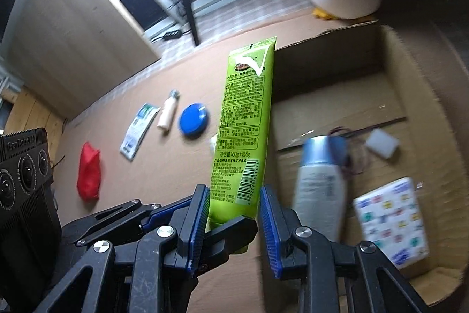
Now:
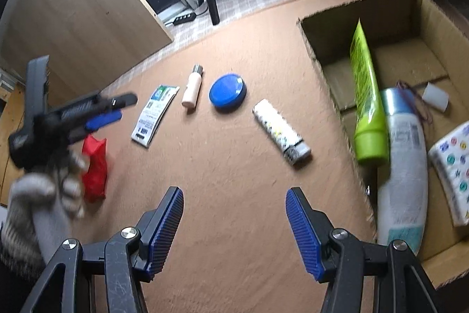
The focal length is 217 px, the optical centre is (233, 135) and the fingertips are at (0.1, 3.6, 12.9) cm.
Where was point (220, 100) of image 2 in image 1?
[186, 128]
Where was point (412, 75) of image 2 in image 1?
[363, 117]
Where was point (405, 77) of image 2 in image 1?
[353, 120]
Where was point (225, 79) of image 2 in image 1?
[192, 108]
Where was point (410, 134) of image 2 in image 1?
[324, 185]
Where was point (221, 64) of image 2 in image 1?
[194, 89]
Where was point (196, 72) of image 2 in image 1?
[172, 97]
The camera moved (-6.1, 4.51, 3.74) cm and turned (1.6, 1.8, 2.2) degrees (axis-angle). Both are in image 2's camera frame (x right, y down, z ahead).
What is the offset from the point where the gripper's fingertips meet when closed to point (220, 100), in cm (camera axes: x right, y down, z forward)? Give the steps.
Match in image 1: (186, 128)
Lens distortion: small
With the camera's turn undone = (186, 128) rotated by (-1.6, -1.8, -2.2) degrees = (179, 136)
Parallax in x = 179 - 220 = -41 px
Pixels from centre = 179 - 233 = -54 px
Depth = (focal length × move right - pixels from centre × move ahead) / parallax = (217 × (-6.1) - (-54) × 3.74) / (-41) = (-1323.7 - (-201.96)) / (-41) = -1121.74 / (-41) = 27.4 cm
Right of the camera = (x - centre x) × depth / focal length = (220 - 233) × 27.4 / 217 = -1.6 cm
Down from the camera = (y - centre y) × depth / focal length = (100 - 135) × 27.4 / 217 = -4.4 cm
Offset = (right, down, depth) - fingertips = (-1.6, -4.4, 27.4) - (0.1, 3.6, 12.9) = (-1.7, -8.0, 14.5) cm
Is that point where the fingertips would close? no
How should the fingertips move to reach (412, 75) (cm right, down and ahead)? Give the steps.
Match in image 1: (363, 117)
Lens distortion: too large to triangulate
Estimated depth ≈ 16.6 cm
Right of the camera ≈ 19.1 cm
Down from the camera ≈ -6.4 cm
Offset = (right, down, depth) - fingertips = (19.1, -6.4, 16.6) - (0.1, 3.6, 12.9) = (19.0, -10.0, 3.7) cm
Is that point where the fingertips would close? no
